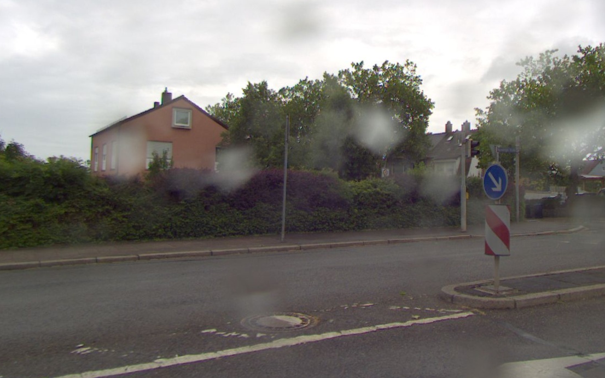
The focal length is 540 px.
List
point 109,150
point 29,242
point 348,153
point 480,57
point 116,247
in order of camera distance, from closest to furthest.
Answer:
point 480,57, point 116,247, point 29,242, point 348,153, point 109,150

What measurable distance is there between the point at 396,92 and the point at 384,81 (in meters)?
2.02

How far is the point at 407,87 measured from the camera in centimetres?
5228

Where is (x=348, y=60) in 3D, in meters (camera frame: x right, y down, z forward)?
(4.89, -13.15, 56.79)

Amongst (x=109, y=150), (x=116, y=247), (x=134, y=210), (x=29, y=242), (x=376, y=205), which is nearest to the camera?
(x=116, y=247)

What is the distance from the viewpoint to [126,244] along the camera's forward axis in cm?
1223

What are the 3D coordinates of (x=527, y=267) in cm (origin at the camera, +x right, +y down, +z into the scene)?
(265, 89, 623)

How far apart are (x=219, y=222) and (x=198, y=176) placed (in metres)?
1.34

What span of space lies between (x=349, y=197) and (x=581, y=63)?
28601 millimetres

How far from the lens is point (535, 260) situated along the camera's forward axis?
620 cm

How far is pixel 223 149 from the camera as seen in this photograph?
3923 cm

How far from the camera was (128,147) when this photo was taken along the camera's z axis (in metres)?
41.9

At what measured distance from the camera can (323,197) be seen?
16.9m

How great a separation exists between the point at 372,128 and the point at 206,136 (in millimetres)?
15280

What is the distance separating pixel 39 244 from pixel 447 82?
9.78 metres

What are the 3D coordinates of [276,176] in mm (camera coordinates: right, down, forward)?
(-746, -352, 15948)

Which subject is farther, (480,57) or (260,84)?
(260,84)

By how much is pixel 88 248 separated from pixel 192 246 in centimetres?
212

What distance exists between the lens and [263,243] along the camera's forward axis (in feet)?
41.8

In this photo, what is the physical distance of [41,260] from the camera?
34.5ft

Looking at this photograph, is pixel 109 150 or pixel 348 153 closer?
pixel 348 153

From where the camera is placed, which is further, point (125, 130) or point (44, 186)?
point (125, 130)

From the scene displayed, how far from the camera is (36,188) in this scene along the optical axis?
13076 mm
